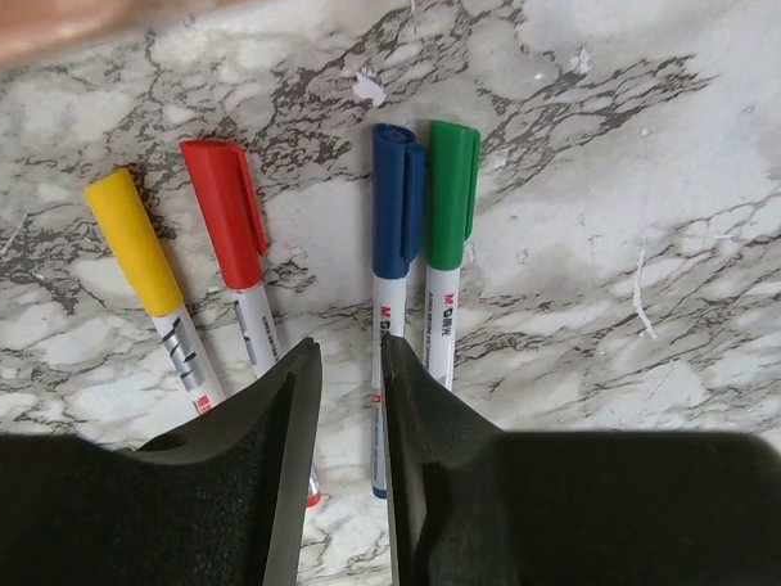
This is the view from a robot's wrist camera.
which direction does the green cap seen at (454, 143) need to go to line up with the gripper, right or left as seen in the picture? left
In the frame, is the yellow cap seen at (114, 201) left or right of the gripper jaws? left
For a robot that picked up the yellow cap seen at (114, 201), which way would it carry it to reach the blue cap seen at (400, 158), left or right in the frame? right
